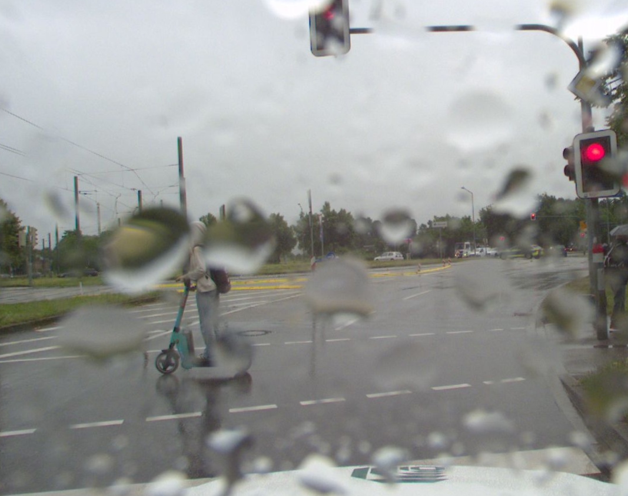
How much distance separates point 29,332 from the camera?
40.9 ft

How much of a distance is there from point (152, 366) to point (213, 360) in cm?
73

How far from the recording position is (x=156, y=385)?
23.8ft

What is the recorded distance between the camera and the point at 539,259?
53.9 metres

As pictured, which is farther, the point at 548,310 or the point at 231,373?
the point at 548,310

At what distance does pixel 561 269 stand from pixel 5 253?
83.4m

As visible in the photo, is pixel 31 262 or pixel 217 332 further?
pixel 31 262

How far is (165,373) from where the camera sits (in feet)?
24.3

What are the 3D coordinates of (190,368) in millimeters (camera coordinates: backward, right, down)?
(-7403, -1462, 1481)

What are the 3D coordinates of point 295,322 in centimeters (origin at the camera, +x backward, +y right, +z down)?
(-2147, -53, 273)

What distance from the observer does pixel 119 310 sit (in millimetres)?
16362

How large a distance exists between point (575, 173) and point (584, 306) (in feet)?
15.5

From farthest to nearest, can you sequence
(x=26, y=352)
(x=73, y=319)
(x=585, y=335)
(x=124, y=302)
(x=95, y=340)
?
1. (x=124, y=302)
2. (x=73, y=319)
3. (x=95, y=340)
4. (x=26, y=352)
5. (x=585, y=335)

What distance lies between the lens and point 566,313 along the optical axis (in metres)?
10.8

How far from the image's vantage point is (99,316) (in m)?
14.8

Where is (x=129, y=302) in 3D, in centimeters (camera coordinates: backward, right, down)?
(-1727, -511, 153)

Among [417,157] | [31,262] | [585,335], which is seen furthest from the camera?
[417,157]

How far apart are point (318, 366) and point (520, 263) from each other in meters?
52.0

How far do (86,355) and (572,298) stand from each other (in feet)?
35.3

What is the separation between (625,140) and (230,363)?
13315 millimetres

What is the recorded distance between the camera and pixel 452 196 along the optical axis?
4462 cm

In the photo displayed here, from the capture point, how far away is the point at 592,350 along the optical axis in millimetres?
7504

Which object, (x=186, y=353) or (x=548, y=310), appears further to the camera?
(x=548, y=310)
